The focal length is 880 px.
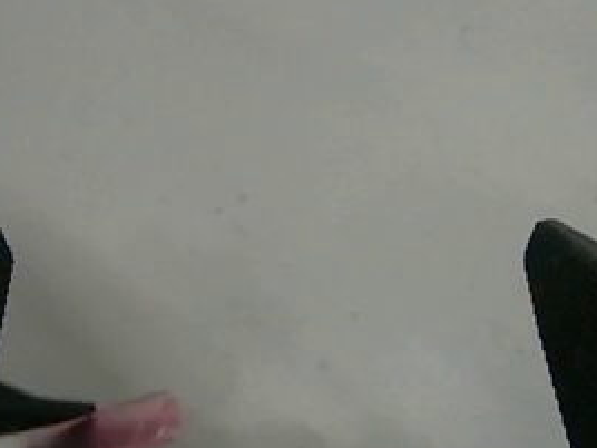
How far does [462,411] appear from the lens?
34.9 cm

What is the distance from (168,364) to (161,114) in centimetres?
13.7

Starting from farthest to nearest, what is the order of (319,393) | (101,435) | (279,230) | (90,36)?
(90,36), (279,230), (319,393), (101,435)

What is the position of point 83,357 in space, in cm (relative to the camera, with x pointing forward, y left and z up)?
(45.6, 11.0, -6.7)

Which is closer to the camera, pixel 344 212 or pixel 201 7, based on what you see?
pixel 344 212

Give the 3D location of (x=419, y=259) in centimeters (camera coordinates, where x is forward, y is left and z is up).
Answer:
(37.6, -5.1, -1.4)

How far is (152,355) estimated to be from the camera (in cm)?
43.4

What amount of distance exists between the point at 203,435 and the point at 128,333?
0.235ft

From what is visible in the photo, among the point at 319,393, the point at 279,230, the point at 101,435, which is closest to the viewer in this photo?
the point at 101,435

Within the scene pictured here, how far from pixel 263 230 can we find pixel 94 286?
10.6cm

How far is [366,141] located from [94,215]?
0.545 ft

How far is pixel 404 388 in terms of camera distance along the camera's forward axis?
36.3cm

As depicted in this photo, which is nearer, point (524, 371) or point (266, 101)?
point (524, 371)

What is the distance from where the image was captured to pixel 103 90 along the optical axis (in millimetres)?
511

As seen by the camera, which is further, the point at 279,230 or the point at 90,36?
the point at 90,36

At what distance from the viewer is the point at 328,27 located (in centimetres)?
43.8

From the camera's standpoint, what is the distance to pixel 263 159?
0.434 metres

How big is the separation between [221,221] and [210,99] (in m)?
0.071

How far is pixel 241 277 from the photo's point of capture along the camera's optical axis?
0.420 m

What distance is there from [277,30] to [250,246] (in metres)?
0.117

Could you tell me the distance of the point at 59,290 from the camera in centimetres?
48.1

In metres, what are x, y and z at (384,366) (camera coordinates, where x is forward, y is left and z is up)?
(0.370, -0.035, -0.058)

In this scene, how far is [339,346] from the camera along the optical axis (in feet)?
1.259
